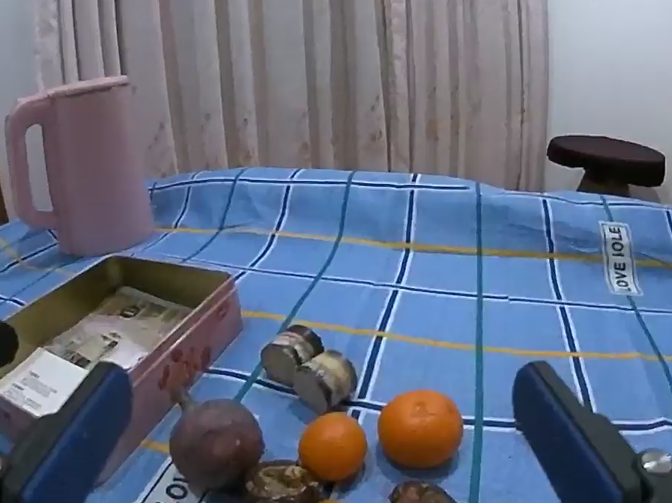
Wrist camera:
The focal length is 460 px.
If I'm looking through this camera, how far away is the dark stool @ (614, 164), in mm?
Maybe 1735 millimetres.
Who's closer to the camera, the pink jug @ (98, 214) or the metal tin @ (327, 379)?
The metal tin is closer.
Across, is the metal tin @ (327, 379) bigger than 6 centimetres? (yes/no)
no
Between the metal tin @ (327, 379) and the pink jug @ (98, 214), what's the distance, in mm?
About 397 millimetres.
